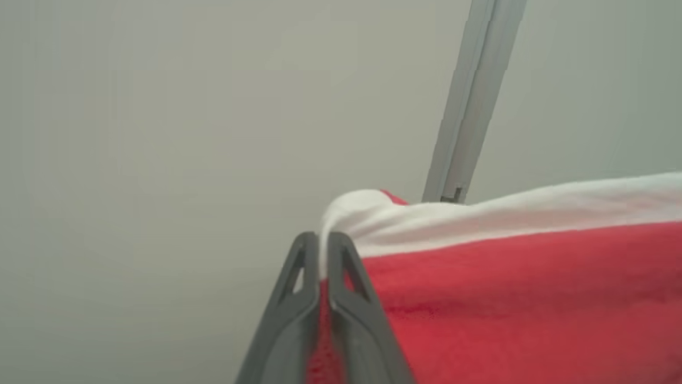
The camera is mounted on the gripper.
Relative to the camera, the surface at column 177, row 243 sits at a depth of 39.2 centimetres.
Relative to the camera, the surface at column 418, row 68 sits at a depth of 41.9 centimetres.
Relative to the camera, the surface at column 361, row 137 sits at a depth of 42.3 centimetres.
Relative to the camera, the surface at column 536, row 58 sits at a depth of 46.7 centimetres.
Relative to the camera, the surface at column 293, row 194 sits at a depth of 41.9 centimetres.
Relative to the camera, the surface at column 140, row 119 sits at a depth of 33.8 centimetres.
